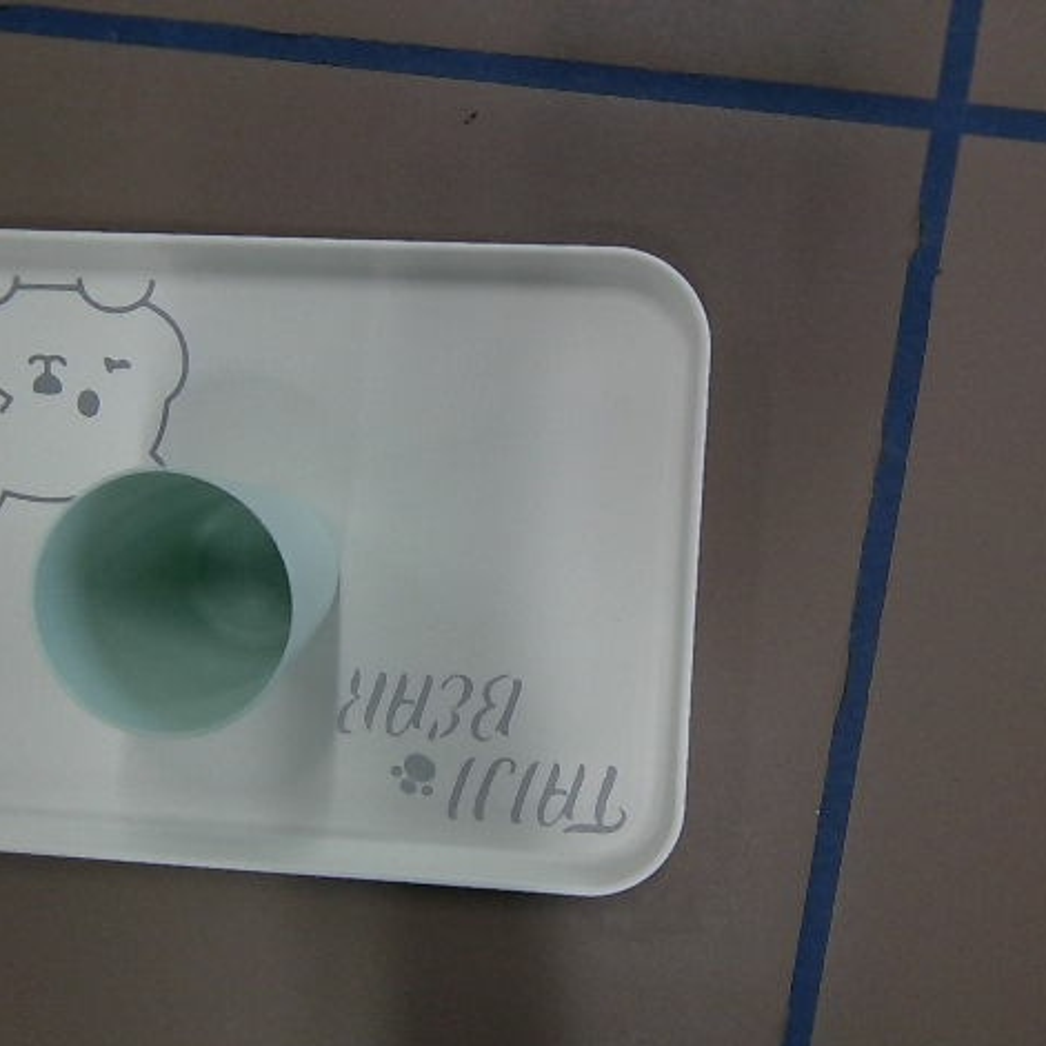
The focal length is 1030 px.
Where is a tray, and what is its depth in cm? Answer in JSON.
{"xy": [487, 409], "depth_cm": 35.7}
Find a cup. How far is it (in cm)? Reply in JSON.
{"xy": [185, 587], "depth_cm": 36.2}
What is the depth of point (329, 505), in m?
0.364
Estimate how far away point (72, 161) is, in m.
0.364
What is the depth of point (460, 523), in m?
0.361
